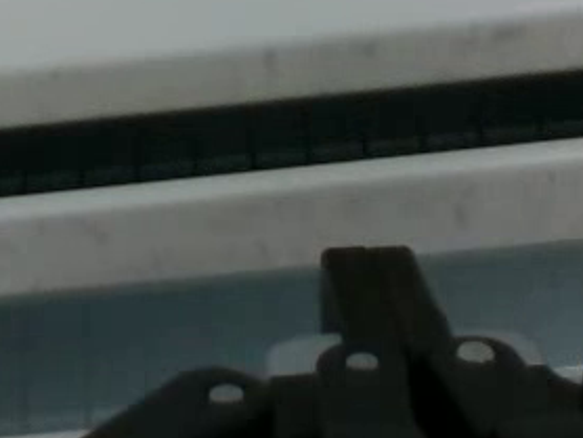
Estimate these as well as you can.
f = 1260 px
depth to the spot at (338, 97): 22.2 centimeters
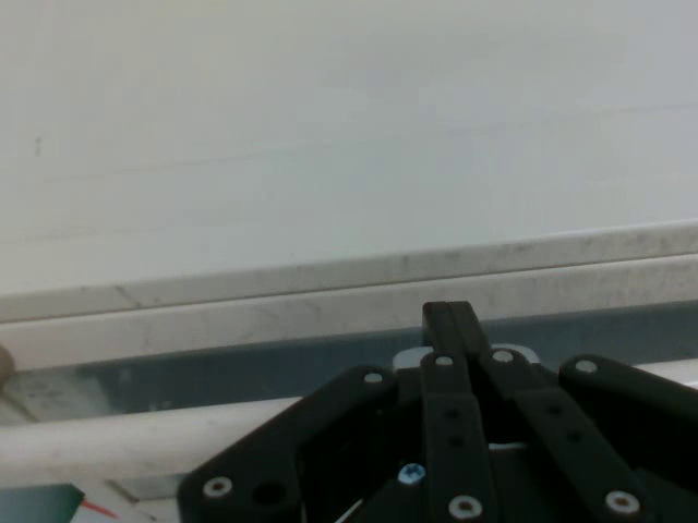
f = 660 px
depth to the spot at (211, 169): 25.1 centimeters
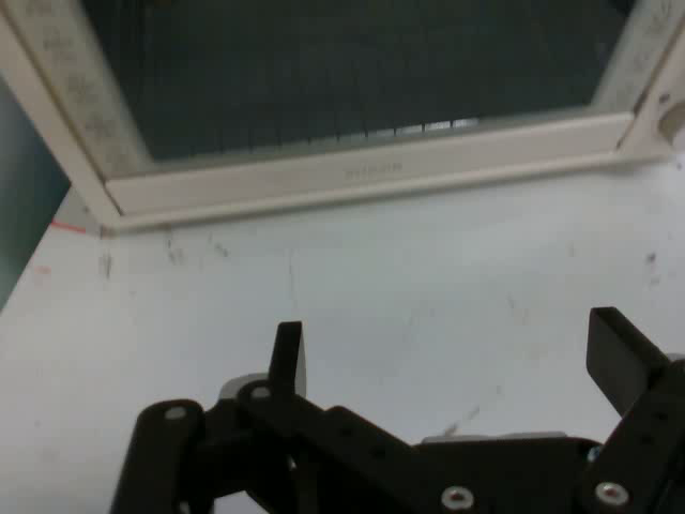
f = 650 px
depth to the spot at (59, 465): 44.9 centimeters
